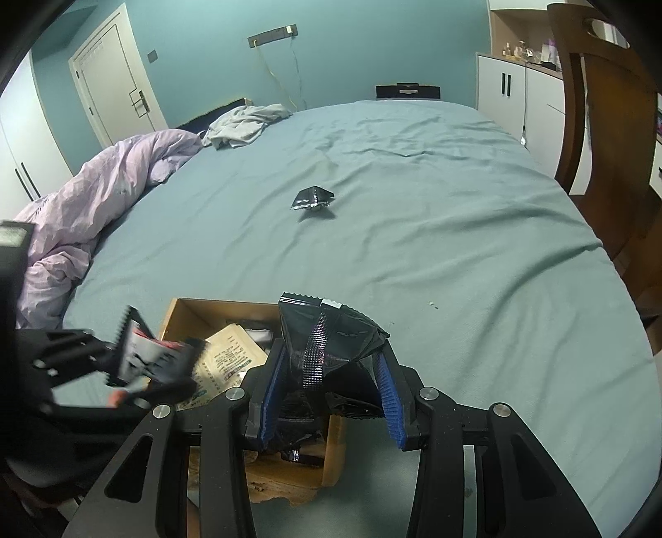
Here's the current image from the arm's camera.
Prompt: What's the distance from my viewpoint to point (445, 420)? I need it in millimetres.
Response: 63 millimeters

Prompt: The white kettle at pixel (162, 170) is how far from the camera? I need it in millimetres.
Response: This photo doesn't show any white kettle.

Prompt: How far into the scene is the black snack packet at pixel (331, 338), counting from the camera? I need it in millimetres.
Response: 107 millimeters

Prompt: How far from the camera would you say point (350, 133) is? I need it in millimetres.
Response: 574 millimeters

